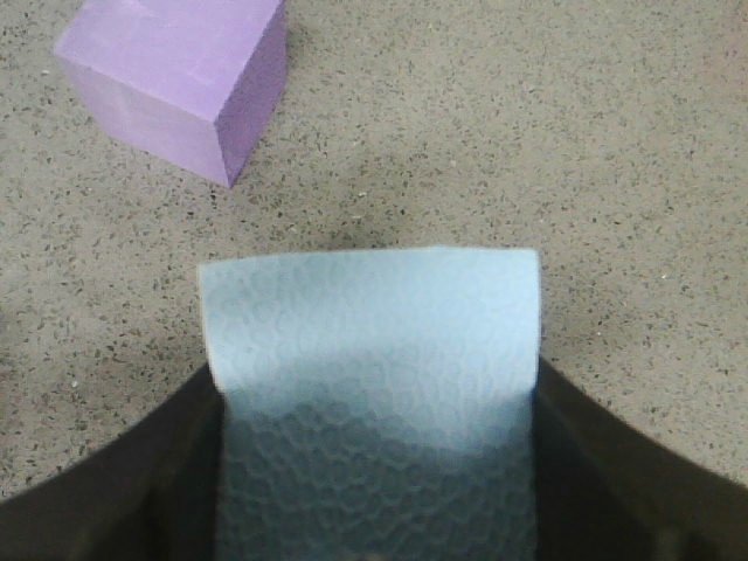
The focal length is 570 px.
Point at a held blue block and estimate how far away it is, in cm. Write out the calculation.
Pixel: (368, 339)
Opposite edges: (226, 403), (532, 403)
Size in the image = 532 - 226 = 306 px
True size ≈ 5.2 cm
Depth = focal length * true size / size in the image = 570 * 5.2 / 306 = 9.7 cm
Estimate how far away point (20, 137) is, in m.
0.243
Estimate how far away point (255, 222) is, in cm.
24.9
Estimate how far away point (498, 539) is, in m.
0.095
